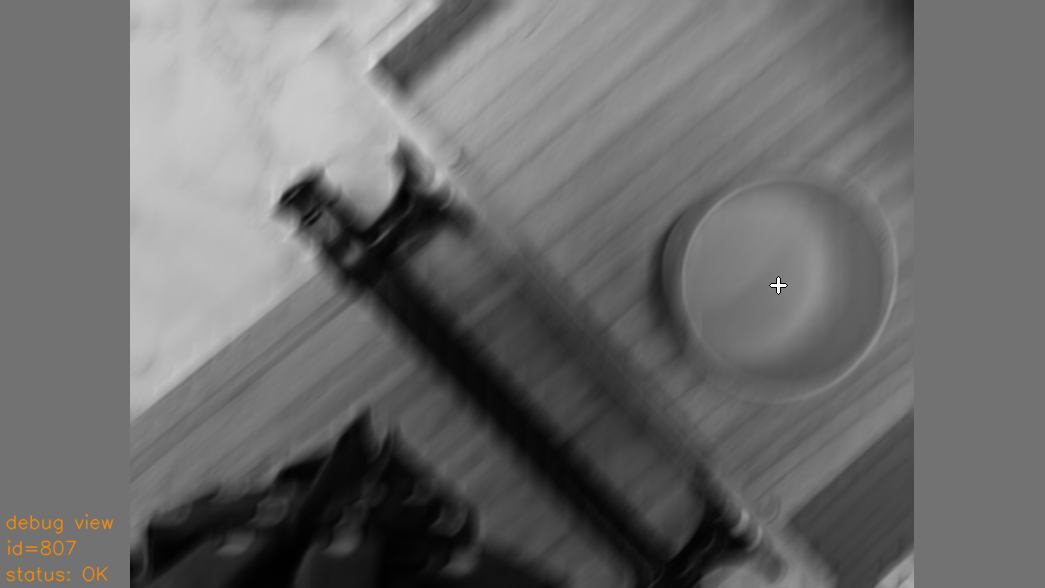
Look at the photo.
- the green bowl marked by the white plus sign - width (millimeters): 114
